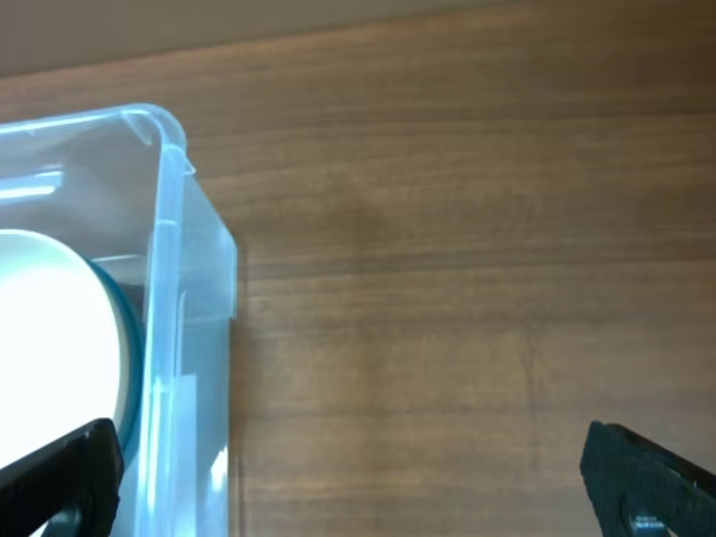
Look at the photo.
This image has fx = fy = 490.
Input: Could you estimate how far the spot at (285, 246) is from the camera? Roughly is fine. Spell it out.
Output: Fifteen inches.
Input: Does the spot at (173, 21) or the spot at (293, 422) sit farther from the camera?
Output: The spot at (173, 21).
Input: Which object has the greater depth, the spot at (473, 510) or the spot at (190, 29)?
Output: The spot at (190, 29).
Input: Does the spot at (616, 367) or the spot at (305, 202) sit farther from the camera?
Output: The spot at (305, 202).
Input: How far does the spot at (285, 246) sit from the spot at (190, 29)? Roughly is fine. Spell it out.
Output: Nine inches.
